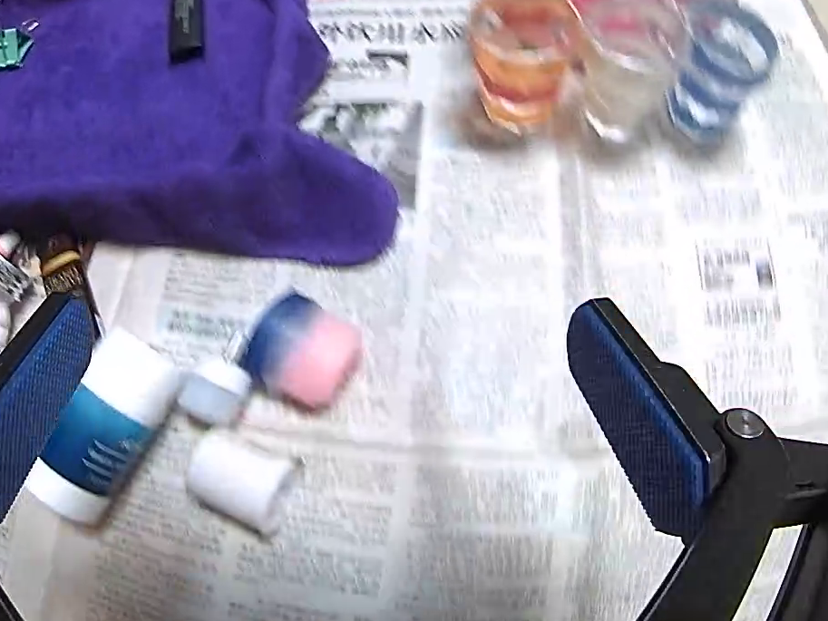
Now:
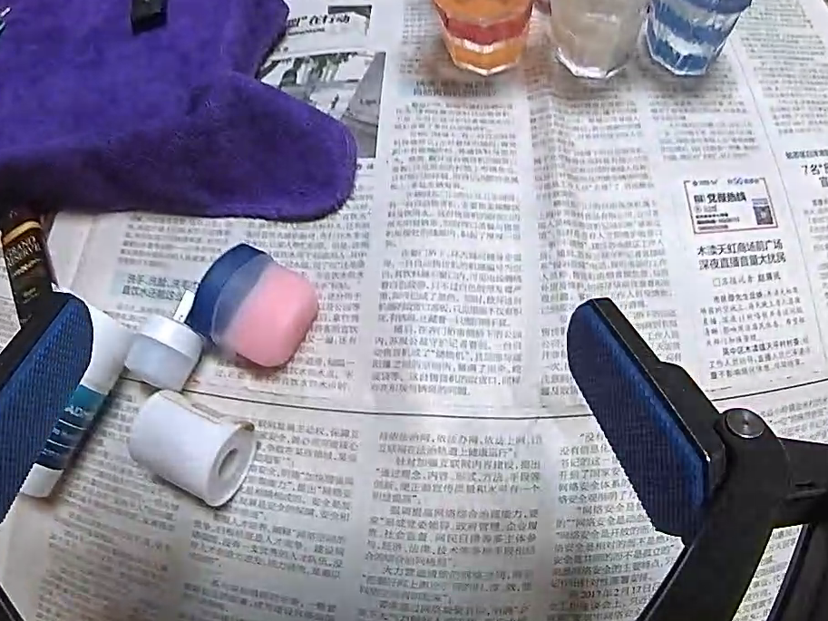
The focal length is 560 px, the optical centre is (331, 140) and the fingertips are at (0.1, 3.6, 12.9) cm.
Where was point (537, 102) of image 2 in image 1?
[565, 162]
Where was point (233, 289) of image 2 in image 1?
[282, 334]
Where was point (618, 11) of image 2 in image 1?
[645, 79]
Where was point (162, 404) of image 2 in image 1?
[220, 442]
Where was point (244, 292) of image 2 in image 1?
[293, 337]
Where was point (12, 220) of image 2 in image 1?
[51, 249]
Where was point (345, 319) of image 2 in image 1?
[386, 364]
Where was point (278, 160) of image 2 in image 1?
[323, 208]
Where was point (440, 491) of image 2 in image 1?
[470, 520]
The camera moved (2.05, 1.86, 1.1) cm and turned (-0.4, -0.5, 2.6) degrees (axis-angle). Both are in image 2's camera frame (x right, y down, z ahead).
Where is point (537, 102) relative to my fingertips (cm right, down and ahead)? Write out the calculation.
In image 1: (565, 162)
Lens distortion: small
Corrected for the turn = (565, 162) rotated by (0.4, 0.5, -2.6) degrees = (571, 147)
Shift in y = 147 - 102 = 45 px
Pixels from centre = 147 - 140 = 7 px
Depth = (focal length * move down - pixels from centre * move ahead) / shift = (560 * 1.86 - 7 * 1.1) / 45 = (1041.6 - 7.7) / 45 = 1033.9 / 45 = 23.0 cm
Right of the camera ~ 8.8 cm
Down from the camera ~ -1.6 cm
From the fingertips = (right, down, depth) - fingertips = (8.8, -1.6, 23.0) - (0.1, 3.6, 12.9) = (8.7, -5.2, 10.1) cm
If I closed now, would that point be between the fingertips? no
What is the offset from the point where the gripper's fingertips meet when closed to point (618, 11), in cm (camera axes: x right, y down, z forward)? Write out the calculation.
In image 1: (645, 79)
Lens distortion: too large to triangulate
Estimated depth ~ 18.6 cm
Right of the camera ~ 10.7 cm
Down from the camera ~ -4.9 cm
From the fingertips = (right, down, depth) - fingertips = (10.7, -4.9, 18.6) - (0.1, 3.6, 12.9) = (10.6, -8.5, 5.7) cm
If I closed now, would that point be between the fingertips? no
